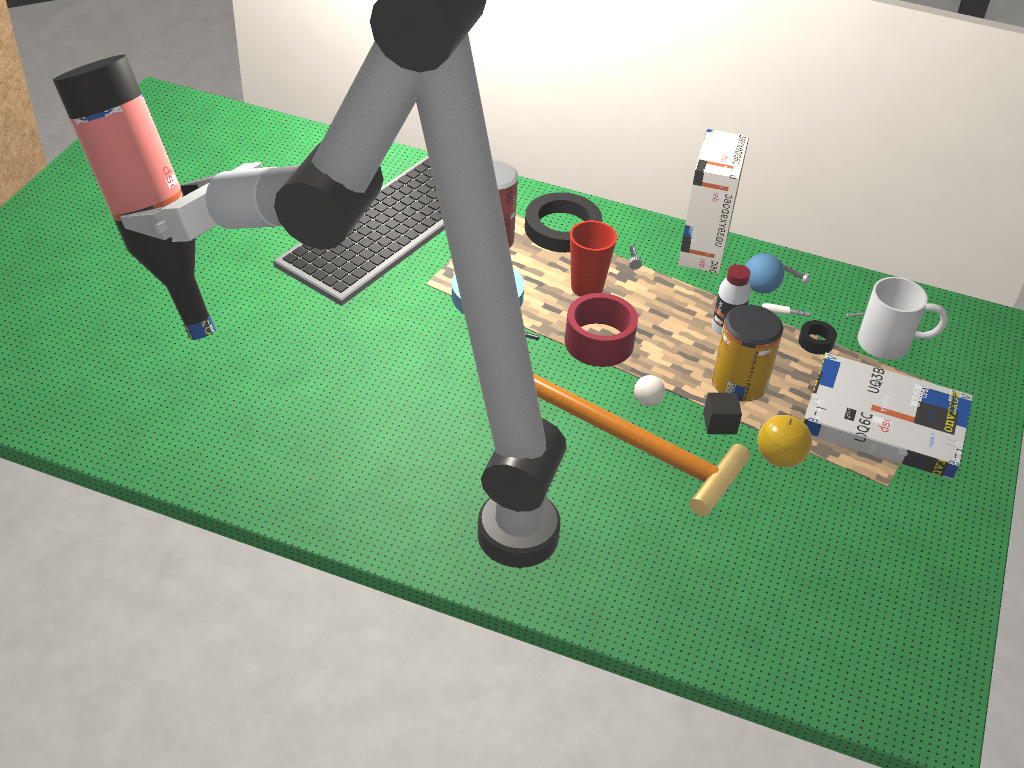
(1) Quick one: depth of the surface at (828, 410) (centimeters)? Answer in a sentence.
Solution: In this image, the depth of the surface at (828, 410) is roughly 163 centimetres.
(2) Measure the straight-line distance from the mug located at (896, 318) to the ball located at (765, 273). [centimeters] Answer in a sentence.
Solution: Measured in 3D, the distance from the mug located at (896, 318) to the ball located at (765, 273) is 19 centimetres.
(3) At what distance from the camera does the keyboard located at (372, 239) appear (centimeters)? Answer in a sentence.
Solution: The keyboard located at (372, 239) has a depth from the camera of 185 centimetres.
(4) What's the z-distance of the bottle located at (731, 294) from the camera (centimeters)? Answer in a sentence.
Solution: The distance between the lens and the bottle located at (731, 294) is 171 centimetres.
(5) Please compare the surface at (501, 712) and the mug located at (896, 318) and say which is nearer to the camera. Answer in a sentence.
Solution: Between the mug located at (896, 318) and the surface at (501, 712), the nearer to the camera turns out to be the mug located at (896, 318).
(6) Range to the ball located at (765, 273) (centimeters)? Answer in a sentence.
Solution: The ball located at (765, 273) appears at a camera distance of 179 centimetres.
